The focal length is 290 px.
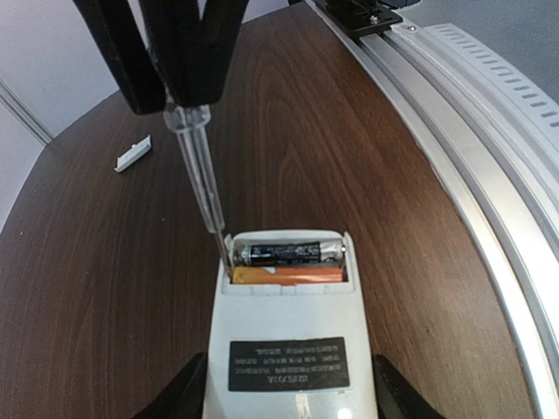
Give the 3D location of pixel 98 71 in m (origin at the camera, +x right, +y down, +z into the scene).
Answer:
(-0.425, -0.331, 0.512)

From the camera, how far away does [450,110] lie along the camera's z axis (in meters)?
0.181

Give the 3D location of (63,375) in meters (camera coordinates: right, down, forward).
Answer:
(-0.182, 0.128, 0.167)

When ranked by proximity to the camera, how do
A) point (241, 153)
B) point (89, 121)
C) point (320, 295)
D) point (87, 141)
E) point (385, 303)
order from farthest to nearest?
1. point (89, 121)
2. point (87, 141)
3. point (241, 153)
4. point (385, 303)
5. point (320, 295)

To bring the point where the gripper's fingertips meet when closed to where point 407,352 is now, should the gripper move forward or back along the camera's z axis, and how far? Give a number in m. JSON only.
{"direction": "forward", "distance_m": 0.021}

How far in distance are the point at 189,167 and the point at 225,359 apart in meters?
0.060

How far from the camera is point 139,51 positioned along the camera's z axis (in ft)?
0.188

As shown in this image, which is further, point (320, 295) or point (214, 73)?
point (320, 295)

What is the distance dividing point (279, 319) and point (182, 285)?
0.106 meters

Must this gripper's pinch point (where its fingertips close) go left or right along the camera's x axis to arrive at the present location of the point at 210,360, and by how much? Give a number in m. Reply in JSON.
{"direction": "left", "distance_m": 0.025}

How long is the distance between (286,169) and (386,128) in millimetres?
77

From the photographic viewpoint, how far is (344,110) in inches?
8.55

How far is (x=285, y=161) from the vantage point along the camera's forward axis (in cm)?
20.7

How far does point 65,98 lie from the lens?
53.9 centimetres

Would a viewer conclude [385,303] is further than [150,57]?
Yes

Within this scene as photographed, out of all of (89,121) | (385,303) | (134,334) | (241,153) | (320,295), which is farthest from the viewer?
(89,121)

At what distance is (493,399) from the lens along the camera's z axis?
0.288ft

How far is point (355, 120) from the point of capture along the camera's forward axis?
20.7 centimetres

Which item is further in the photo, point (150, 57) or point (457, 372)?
point (457, 372)

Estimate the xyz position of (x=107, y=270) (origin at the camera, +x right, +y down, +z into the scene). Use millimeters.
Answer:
(-149, 43, 211)

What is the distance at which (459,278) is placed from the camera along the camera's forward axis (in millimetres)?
123

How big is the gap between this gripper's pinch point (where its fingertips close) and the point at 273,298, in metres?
0.026

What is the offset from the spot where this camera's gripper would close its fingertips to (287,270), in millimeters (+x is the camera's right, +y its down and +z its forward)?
(-1, -33, 18)

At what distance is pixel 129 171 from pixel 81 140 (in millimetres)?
262

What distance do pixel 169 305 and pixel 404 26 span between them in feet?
1.163

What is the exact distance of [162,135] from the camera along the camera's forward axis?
30.0 cm

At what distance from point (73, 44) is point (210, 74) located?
2.231 feet
